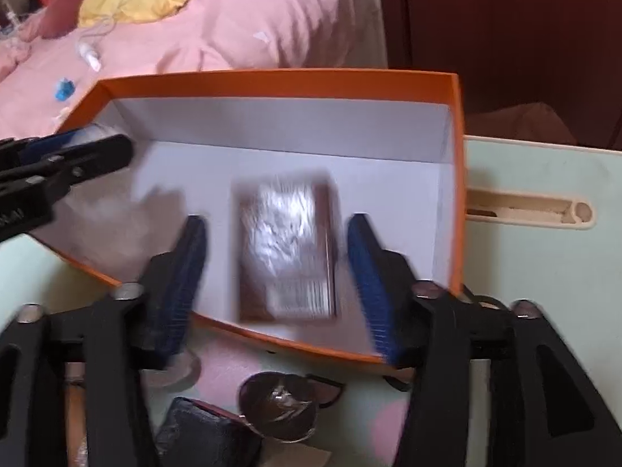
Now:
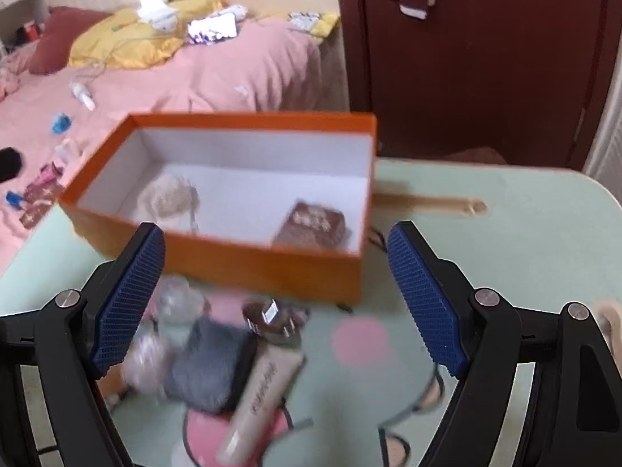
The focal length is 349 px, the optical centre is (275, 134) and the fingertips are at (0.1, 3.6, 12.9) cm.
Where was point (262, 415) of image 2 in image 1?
out of view
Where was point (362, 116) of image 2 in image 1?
[437, 73]
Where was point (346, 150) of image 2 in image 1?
[417, 125]
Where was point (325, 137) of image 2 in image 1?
[387, 106]
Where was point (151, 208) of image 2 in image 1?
[137, 208]
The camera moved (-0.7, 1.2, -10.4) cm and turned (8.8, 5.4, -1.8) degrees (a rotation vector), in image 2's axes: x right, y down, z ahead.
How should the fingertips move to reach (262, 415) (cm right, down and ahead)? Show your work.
In image 1: out of view, so can't triangulate
Estimated depth: about 15.3 cm
Right of the camera: about -0.7 cm
Down from the camera: about 16.2 cm
From the fingertips = (right, down, depth) - fingertips = (-0.7, 16.2, 15.3) - (0.1, 3.6, 12.9) = (-0.8, 12.6, 2.4) cm
Between the fingers? no
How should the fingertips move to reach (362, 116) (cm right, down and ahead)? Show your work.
In image 1: (437, 73)
Lens distortion: too large to triangulate
Estimated depth: about 26.3 cm
Right of the camera: about 6.7 cm
Down from the camera: about -1.3 cm
From the fingertips = (right, down, depth) - fingertips = (6.7, -1.3, 26.3) - (0.1, 3.6, 12.9) = (6.6, -4.9, 13.4) cm
Between the fingers? no
